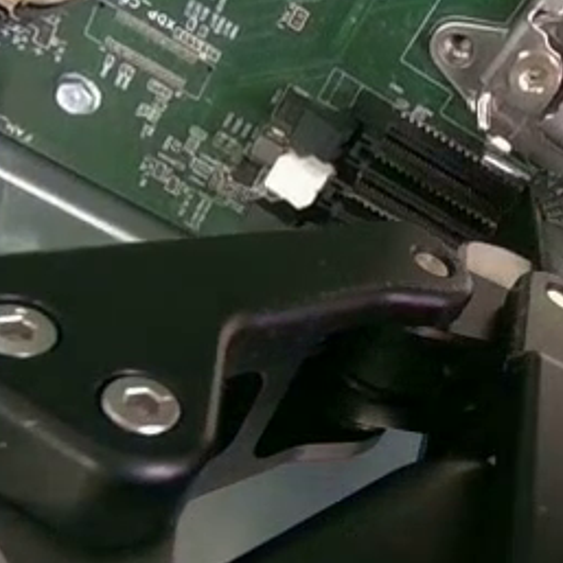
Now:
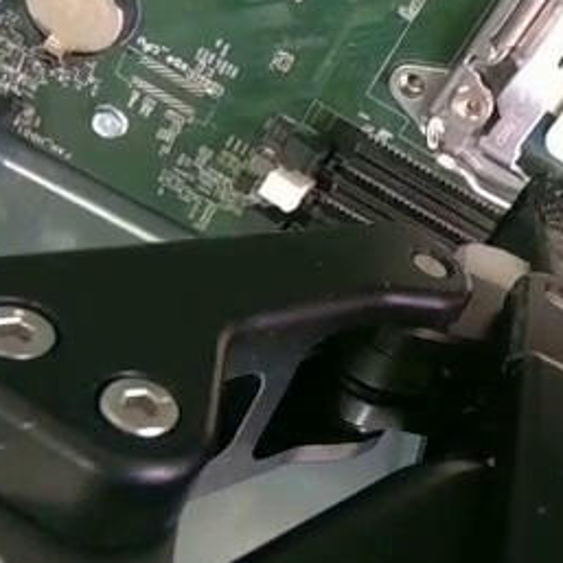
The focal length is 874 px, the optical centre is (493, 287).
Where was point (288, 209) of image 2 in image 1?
[300, 204]
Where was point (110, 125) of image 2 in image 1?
[79, 100]
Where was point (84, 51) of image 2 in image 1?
[41, 2]
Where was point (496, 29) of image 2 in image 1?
out of view
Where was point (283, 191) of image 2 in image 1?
[295, 182]
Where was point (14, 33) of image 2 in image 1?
out of view
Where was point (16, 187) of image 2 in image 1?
out of view
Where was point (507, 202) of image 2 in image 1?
out of view
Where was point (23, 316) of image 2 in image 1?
on the gripper
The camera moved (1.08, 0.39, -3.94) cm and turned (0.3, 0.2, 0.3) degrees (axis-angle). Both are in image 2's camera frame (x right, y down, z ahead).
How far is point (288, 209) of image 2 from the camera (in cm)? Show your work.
Match in image 1: (300, 204)
Lens distortion: small
Corrected for the turn = (300, 204) rotated by (-0.3, -0.2, -0.3) degrees = (296, 210)
Parallax in x = 296 − 288 = 8 px, too small to triangulate
Estimated depth ≈ 18.6 cm
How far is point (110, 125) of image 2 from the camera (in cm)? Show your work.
Match in image 1: (79, 100)
Lens distortion: small
Corrected for the turn = (79, 100) rotated by (-0.3, -0.2, -0.3) degrees = (75, 107)
Parallax in x = 75 − 110 = -35 px
Pixels from centre = 75 − 493 = -418 px
Depth = (focal length × move right − pixels from centre × move ahead) / parallax = (874 × 1.08 − (-418) × (-3.94)) / (-35) = (943.92 − 1646.92) / (-35) = -703 / (-35) = 20.1 cm
